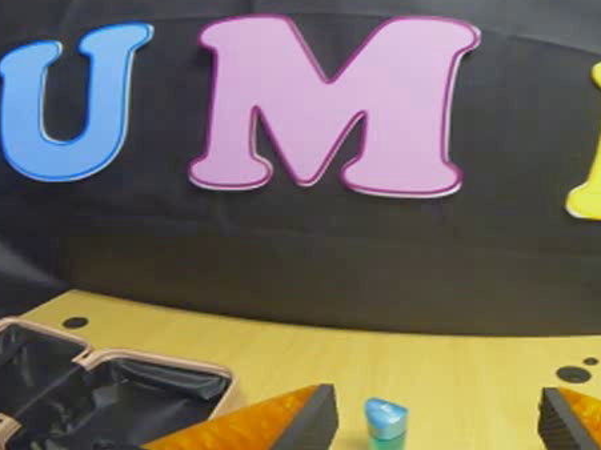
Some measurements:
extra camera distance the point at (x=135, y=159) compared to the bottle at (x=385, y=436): 30.1cm
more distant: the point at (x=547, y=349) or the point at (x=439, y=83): The point at (x=547, y=349)
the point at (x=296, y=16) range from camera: 51.7cm
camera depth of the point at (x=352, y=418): 48.0cm
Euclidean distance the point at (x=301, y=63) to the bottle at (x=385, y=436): 50.3cm
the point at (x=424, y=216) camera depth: 57.2cm
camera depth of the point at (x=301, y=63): 53.3cm
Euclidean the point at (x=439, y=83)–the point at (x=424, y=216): 20.9cm
